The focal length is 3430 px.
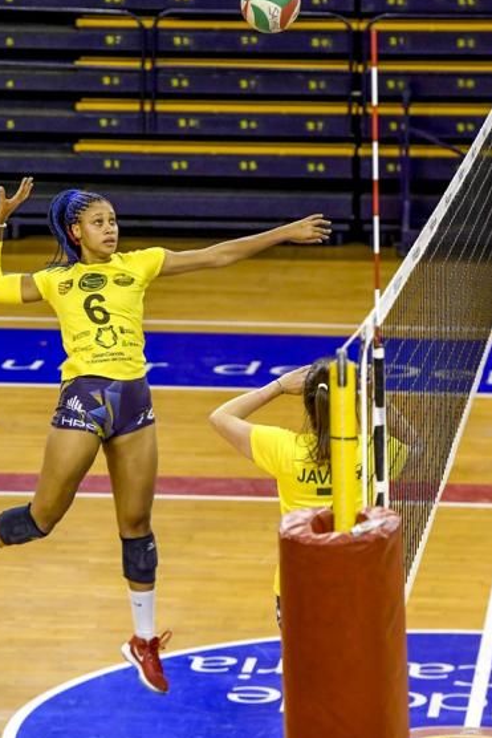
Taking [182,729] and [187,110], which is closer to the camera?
[182,729]

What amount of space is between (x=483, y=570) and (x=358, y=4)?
727 inches

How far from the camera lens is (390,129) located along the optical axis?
1416 inches

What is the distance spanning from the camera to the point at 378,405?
37.0 feet

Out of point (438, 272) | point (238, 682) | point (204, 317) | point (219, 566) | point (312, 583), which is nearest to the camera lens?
point (312, 583)

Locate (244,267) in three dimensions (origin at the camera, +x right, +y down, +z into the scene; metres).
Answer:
(-0.01, -1.03, 34.78)

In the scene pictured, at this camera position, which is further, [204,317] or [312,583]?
[204,317]

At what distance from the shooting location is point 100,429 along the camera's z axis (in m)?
14.5

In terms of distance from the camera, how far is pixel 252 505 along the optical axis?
21.0m

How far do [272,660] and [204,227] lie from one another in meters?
19.9

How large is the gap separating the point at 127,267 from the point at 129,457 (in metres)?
0.83

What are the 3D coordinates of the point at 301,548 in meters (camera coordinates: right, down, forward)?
(0.16, 0.52, 9.89)

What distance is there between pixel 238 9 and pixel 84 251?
21.7 m

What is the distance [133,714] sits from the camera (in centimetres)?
1504

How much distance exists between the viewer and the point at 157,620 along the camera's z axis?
17180 millimetres

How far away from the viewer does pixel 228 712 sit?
49.3 feet

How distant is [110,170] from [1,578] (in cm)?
1789

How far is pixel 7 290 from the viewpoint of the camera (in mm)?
14875

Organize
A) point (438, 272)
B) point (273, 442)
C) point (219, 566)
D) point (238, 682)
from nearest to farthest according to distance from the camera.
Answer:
point (273, 442) < point (238, 682) < point (219, 566) < point (438, 272)

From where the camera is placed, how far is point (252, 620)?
675 inches

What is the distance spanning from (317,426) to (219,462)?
10.6m

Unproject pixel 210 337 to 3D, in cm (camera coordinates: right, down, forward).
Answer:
(-30, -27, 2916)

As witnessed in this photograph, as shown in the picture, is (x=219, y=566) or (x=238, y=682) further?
(x=219, y=566)
